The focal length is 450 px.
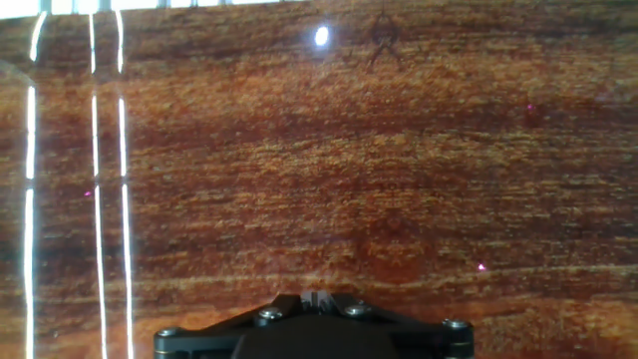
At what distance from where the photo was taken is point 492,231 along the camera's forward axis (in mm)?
271

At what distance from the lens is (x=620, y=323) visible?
26.4 cm

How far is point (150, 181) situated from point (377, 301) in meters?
0.16

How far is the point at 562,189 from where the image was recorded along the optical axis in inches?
10.65

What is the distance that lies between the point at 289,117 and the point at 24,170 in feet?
0.56

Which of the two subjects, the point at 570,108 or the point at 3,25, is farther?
the point at 3,25

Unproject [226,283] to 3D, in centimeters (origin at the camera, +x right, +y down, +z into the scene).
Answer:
(-5.9, 6.7, 27.8)

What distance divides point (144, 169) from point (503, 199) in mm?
222

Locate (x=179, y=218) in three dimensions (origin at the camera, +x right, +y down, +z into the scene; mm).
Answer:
(-88, 27, 281)

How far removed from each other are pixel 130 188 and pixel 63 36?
10.8 centimetres

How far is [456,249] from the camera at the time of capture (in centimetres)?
27.1

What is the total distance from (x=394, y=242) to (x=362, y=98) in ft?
0.30

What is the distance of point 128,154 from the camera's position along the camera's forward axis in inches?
11.17

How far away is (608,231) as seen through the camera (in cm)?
26.7

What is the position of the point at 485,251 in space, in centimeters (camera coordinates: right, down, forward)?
(9.8, 4.6, 27.0)

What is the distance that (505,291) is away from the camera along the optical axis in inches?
10.60

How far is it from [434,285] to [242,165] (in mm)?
138

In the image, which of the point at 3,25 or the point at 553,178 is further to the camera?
the point at 3,25

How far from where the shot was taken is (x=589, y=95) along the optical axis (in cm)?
27.1

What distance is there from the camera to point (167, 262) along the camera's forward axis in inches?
11.03
